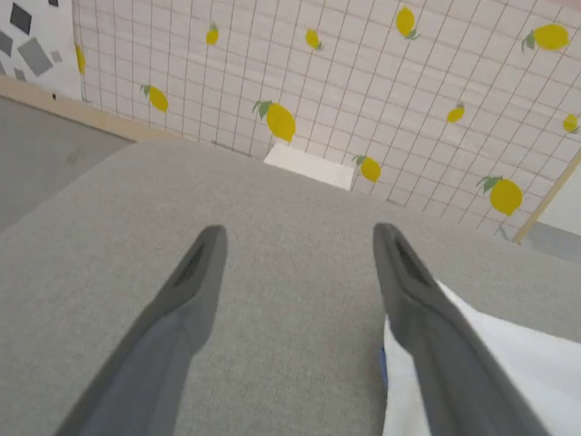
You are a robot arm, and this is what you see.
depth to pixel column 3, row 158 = 980 millimeters
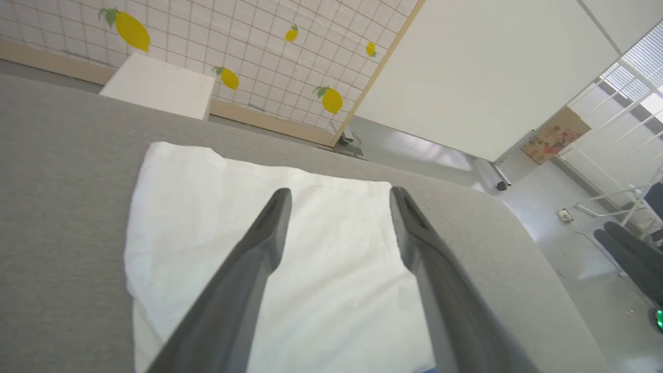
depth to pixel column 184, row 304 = 196 millimeters
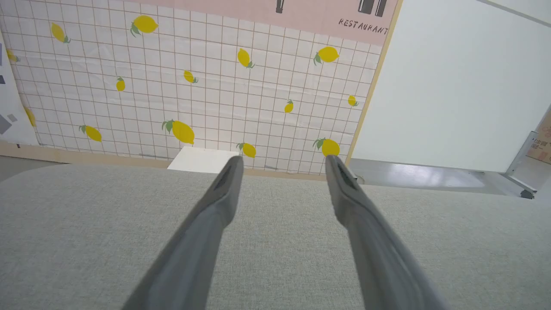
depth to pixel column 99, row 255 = 198 millimeters
